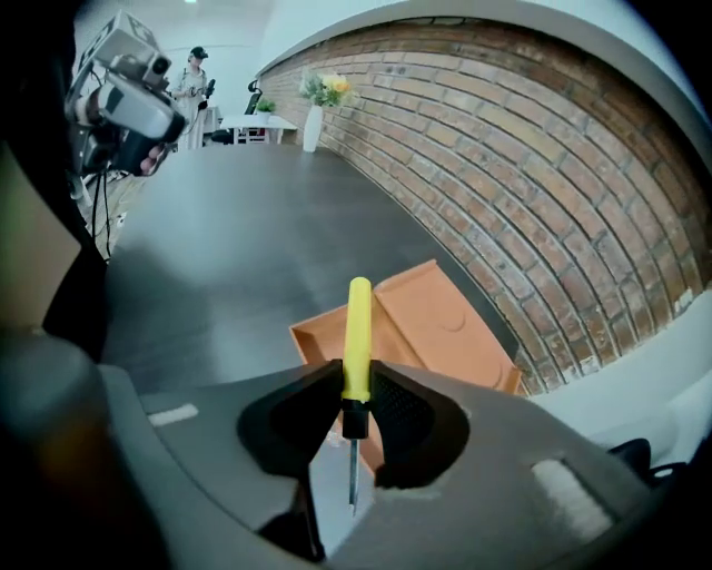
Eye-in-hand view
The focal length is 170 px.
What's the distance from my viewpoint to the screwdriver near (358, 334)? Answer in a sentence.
The distance between the lens and the screwdriver near (358, 334) is 11.5 centimeters.
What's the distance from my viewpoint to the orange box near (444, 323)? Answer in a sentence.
The distance between the lens and the orange box near (444, 323) is 21.1 centimeters.
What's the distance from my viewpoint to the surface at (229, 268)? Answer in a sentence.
The distance between the lens and the surface at (229, 268) is 23.6 centimeters.
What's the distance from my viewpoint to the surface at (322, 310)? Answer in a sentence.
The distance between the lens and the surface at (322, 310) is 24.9 centimeters.
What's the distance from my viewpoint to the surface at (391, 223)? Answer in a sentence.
The distance between the lens and the surface at (391, 223) is 45.8 centimeters.
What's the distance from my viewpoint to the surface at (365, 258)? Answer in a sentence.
The distance between the lens and the surface at (365, 258) is 34.0 centimeters.
